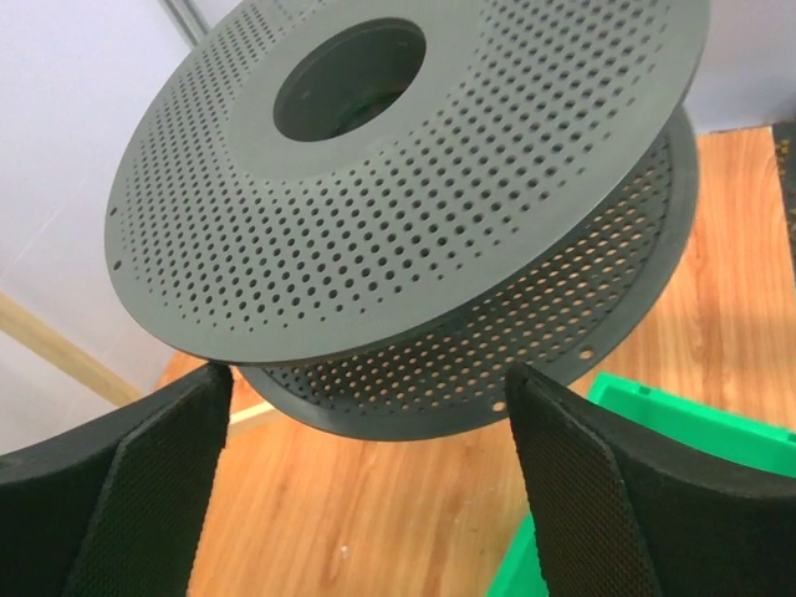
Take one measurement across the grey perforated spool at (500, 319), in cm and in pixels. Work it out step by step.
Real size ≈ 13.6 cm
Opposite edges: (318, 427), (694, 205)
Size in pixels = √((694 − 318)² + (427 − 205)²) = 437 px
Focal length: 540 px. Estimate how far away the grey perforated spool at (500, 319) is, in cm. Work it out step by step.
Distance = focal length × real size ÷ size in pixels = 540 × 13.6 ÷ 437 = 16.8 cm
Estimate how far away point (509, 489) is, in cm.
45.6
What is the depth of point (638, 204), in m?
0.163
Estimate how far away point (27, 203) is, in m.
0.577
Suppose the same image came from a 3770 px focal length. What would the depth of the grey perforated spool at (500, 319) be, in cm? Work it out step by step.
Distance = focal length × real size ÷ size in pixels = 3770 × 13.6 ÷ 437 = 117.3 cm
